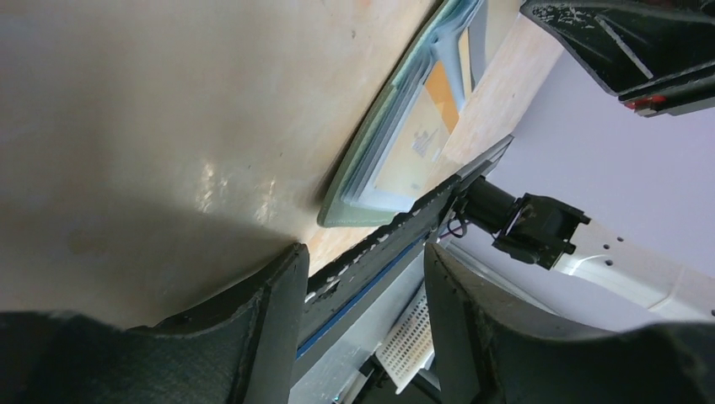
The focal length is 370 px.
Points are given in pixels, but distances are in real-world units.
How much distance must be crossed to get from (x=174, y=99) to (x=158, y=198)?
0.073 ft

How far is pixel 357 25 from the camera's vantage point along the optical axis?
97 millimetres

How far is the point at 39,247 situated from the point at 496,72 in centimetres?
28.1

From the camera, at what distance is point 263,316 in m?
0.08

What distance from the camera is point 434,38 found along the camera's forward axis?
0.421 feet

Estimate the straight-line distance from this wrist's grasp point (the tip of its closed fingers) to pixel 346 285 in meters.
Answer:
0.11

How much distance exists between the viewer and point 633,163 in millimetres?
670

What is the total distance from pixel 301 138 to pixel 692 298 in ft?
1.57

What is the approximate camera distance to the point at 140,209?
7.3 cm

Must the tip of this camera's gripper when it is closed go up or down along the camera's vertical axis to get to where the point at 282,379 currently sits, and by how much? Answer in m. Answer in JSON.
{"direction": "down", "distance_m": 0.032}

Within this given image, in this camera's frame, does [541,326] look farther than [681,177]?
No

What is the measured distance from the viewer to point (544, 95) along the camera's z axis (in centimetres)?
71.3

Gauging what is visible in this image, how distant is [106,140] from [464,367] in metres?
0.09

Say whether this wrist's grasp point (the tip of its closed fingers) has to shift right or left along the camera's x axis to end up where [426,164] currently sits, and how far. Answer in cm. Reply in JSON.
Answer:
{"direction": "right", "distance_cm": 3.4}

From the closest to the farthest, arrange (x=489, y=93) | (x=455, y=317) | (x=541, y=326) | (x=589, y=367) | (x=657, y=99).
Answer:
(x=589, y=367) < (x=541, y=326) < (x=455, y=317) < (x=657, y=99) < (x=489, y=93)

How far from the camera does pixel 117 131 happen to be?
2.36 inches

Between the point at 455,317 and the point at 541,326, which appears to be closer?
the point at 541,326

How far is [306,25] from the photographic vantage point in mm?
82

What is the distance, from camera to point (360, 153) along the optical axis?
0.14m

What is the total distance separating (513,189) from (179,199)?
0.81 metres

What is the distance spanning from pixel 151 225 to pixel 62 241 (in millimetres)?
16

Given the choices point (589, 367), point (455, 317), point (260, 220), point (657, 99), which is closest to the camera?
point (589, 367)

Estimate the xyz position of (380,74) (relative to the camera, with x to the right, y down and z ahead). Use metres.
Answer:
(0.006, -0.044, 0.124)

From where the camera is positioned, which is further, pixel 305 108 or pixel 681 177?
pixel 681 177

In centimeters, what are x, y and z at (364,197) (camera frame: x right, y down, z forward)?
(0.0, -0.2, 14.9)

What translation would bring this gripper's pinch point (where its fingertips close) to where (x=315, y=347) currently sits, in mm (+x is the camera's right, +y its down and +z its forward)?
(-34, 85, 112)

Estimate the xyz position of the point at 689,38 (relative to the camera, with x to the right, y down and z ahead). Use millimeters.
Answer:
(152, -76, 168)
